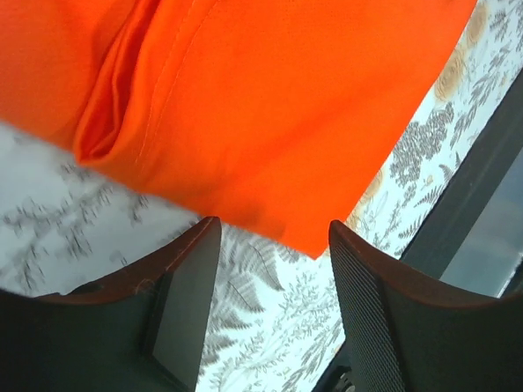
[request] how far is the cloth near column 220, row 92 away from the gripper tips
(Unit: cm) No need to be exact. Just the number.
[reply] 6
